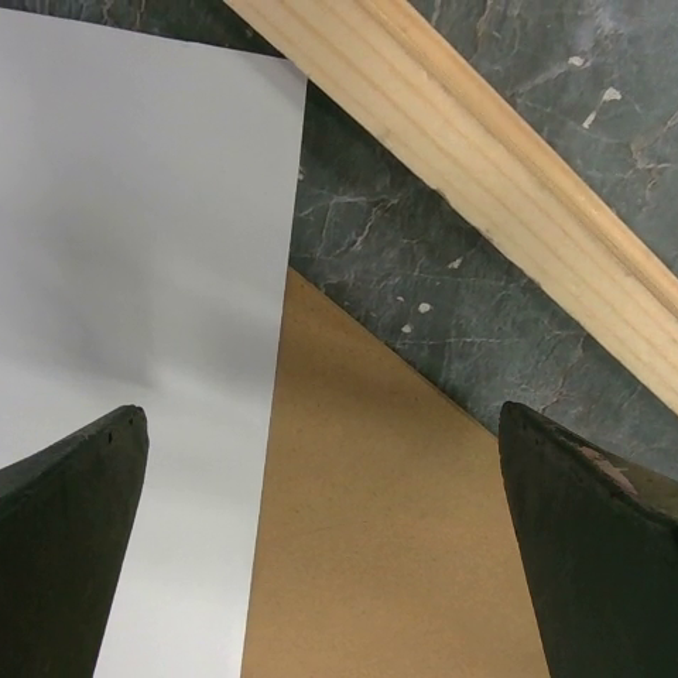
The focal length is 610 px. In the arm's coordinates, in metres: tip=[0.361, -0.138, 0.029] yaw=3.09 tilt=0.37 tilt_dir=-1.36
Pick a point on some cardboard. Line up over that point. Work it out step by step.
Cardboard: pixel (390, 596)
Where the gripper would land: (325, 382)
Gap right in the image ≈ 0.022 m
Gap up in the image ≈ -0.089 m
Image right, in the arm's axes = (cos(yaw), sin(yaw)) = (cos(3.09), sin(3.09)) = (-0.999, 0.052)
Image up, in the arm's axes = (-sin(yaw), cos(yaw)) = (-0.052, -0.999)
Move = gap right × image right + gap up × image up = 0.022 × (-0.999, 0.052) + (-0.089) × (-0.052, -0.999) = (-0.017, 0.090) m
Goal = tip + move = (0.361, -0.138) + (-0.017, 0.090) = (0.344, -0.048) m
Distance to move = √((-0.017)² + 0.090²) = 0.092 m
Lined up before the move (within 0.02 m)? 0.092 ≥ 0.02, so no
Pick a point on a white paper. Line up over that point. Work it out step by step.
White paper: pixel (7, 175)
Where the gripper would land: (325, 382)
Gap right in the image ≈ -0.073 m
Gap up in the image ≈ 0.054 m
Image right, in the arm's axes = (cos(yaw), sin(yaw)) = (cos(3.09), sin(3.09)) = (-0.999, 0.052)
Image up, in the arm's axes = (-sin(yaw), cos(yaw)) = (-0.052, -0.999)
Move = gap right × image right + gap up × image up = -0.073 × (-0.999, 0.052) + 0.054 × (-0.052, -0.999) = (0.070, -0.058) m
Goal = tip + move = (0.361, -0.138) + (0.070, -0.058) = (0.431, -0.196) m
Distance to move = √(0.070² + (-0.058)²) = 0.091 m
Lined up before the move (within 0.02 m)? 0.091 ≥ 0.02, so no
